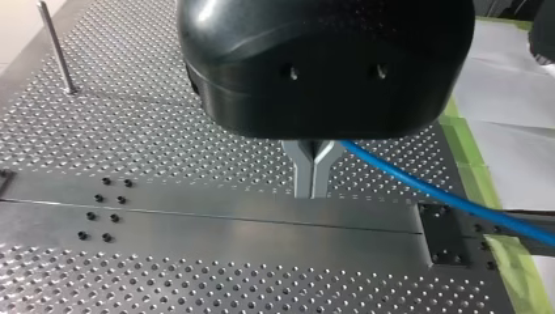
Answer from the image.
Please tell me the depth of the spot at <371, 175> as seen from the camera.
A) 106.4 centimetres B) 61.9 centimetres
B
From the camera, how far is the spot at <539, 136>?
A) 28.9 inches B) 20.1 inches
A
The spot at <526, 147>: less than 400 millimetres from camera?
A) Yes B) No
B
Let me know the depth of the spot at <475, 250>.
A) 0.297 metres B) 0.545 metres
B
